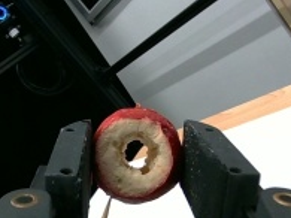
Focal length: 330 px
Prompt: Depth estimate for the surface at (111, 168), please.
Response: About 10.4 cm.

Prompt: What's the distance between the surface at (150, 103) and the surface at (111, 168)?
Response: Around 167.6 cm, point to point.

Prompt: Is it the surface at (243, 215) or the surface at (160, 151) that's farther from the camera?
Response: It would be the surface at (160, 151).

